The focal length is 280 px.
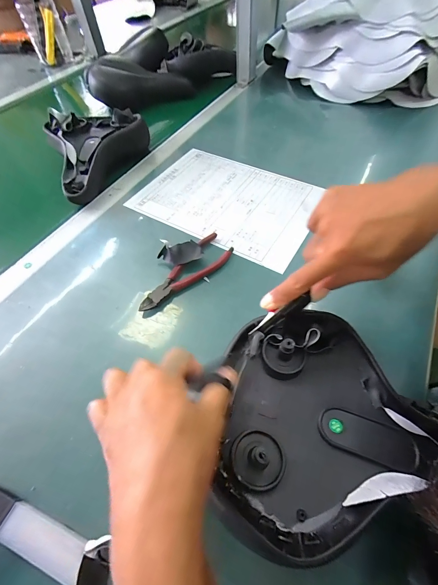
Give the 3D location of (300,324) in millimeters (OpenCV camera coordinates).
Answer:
(79, 31, 266)

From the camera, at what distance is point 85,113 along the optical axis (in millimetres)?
1052

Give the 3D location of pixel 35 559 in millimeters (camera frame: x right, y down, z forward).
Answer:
(-141, 205, 212)

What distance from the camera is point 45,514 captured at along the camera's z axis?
232 mm

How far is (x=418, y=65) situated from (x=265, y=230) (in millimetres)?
529

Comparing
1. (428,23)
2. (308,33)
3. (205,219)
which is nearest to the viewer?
(205,219)

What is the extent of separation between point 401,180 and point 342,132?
618mm

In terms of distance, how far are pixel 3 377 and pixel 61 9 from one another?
2051mm

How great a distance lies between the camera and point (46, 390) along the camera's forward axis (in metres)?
0.303

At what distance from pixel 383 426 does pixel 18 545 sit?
305 mm

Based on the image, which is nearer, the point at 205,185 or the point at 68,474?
the point at 68,474

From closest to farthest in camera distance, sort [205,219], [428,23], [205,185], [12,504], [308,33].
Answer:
[12,504]
[205,219]
[205,185]
[428,23]
[308,33]

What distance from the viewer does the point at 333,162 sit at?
71.2 centimetres

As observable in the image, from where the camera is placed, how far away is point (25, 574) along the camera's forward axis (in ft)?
0.731

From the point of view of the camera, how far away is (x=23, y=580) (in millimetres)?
221

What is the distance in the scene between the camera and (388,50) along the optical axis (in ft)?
1.924

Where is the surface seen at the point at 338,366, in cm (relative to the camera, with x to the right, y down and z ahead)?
(10.8, 6.7, 24.9)

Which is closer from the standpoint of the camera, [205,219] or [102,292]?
[102,292]

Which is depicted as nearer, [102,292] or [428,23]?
[102,292]

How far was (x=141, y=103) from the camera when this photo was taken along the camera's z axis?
27.92 inches

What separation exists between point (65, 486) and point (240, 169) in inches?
20.49

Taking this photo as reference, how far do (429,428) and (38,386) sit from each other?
376 mm

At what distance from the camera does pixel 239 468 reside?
0.205m
